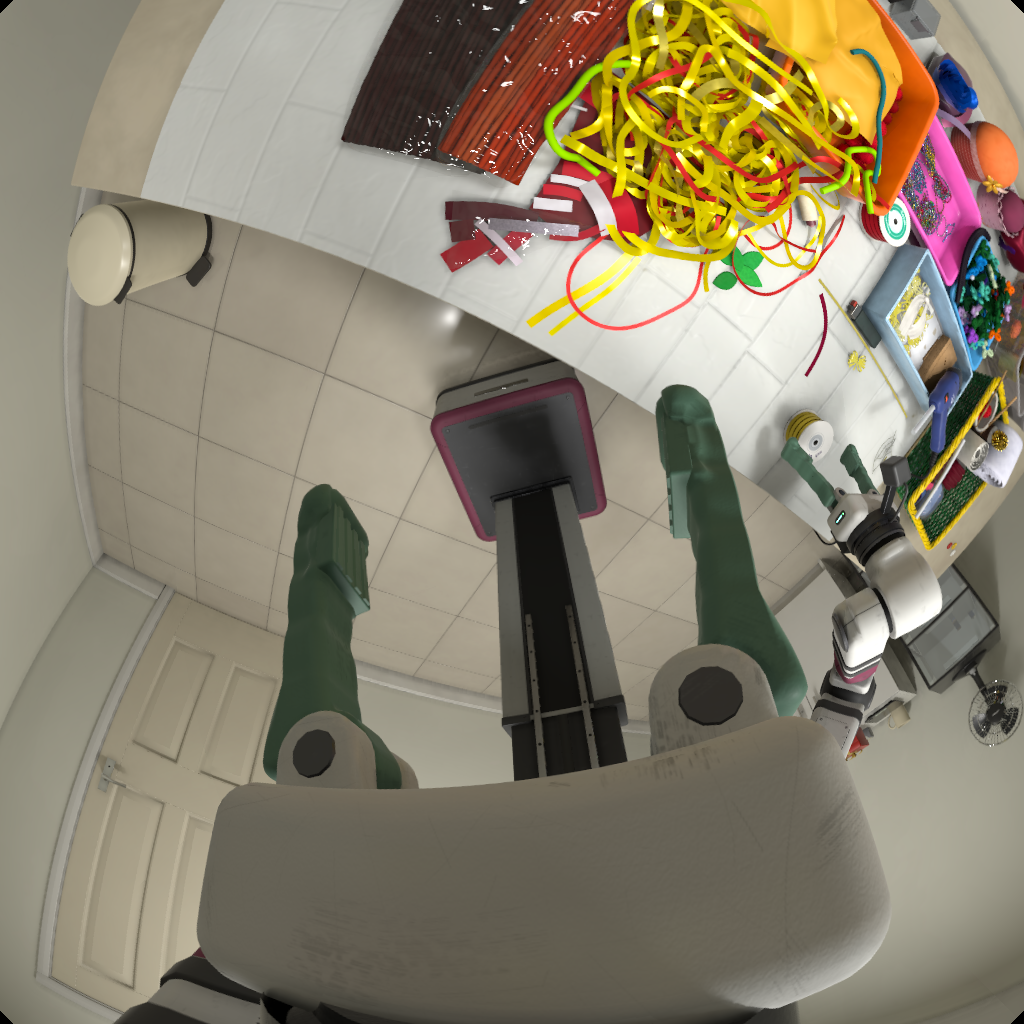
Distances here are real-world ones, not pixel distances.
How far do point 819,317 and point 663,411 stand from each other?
18.23 inches

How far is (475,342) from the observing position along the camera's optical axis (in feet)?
3.675

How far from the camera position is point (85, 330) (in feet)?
2.929

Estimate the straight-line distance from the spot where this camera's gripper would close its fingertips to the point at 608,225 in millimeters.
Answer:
324

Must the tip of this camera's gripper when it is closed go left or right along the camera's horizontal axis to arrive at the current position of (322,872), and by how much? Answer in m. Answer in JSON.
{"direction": "left", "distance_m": 0.018}

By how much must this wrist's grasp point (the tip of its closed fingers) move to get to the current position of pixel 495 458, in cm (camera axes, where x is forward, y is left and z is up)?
(93.9, 3.7, 12.1)

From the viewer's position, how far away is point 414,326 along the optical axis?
1079 millimetres

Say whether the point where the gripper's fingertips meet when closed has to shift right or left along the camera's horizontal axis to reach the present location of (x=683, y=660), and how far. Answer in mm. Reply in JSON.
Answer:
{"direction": "right", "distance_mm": 29}

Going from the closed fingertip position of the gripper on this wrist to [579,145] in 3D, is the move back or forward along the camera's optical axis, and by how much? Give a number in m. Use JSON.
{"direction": "forward", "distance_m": 0.119}

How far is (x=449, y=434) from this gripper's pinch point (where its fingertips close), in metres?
0.919

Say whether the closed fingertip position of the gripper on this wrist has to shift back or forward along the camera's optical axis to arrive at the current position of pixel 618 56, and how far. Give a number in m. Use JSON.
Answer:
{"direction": "forward", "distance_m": 0.053}

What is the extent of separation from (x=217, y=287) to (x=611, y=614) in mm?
1959

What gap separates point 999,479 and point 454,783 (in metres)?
2.249

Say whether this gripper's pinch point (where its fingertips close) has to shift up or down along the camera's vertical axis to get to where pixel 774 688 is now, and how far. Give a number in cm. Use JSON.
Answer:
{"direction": "down", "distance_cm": 3.9}

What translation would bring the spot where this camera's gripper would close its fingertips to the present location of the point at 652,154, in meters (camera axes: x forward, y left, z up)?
(0.144, -0.130, 0.308)

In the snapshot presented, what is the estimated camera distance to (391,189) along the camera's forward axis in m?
0.304

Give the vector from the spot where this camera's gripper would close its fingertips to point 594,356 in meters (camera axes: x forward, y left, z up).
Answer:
(0.283, -0.089, 0.147)

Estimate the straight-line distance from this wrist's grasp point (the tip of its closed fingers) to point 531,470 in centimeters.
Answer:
97.2

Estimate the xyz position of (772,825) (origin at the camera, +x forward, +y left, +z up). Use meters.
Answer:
(0.028, -0.025, -0.030)

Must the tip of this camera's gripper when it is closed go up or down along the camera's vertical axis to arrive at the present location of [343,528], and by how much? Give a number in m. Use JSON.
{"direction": "down", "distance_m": 0.018}
